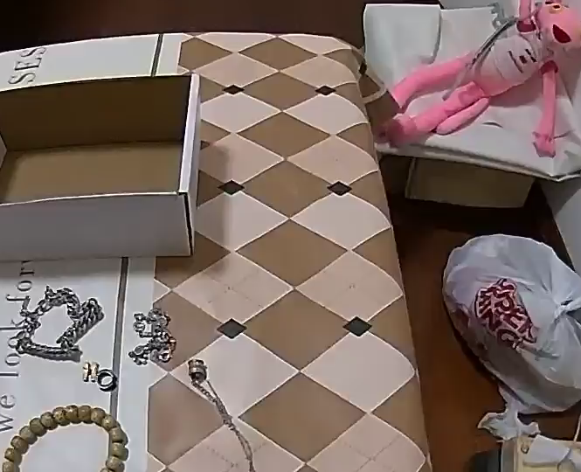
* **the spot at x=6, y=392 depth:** 30.7 centimeters
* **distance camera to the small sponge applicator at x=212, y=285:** no small sponge applicator visible
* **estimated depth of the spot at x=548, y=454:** 63.8 centimeters
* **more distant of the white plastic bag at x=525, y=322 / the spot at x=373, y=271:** the white plastic bag at x=525, y=322
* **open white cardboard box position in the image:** x=66, y=218
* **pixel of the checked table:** x=293, y=251
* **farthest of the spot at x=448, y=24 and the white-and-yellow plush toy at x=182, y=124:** white-and-yellow plush toy not visible
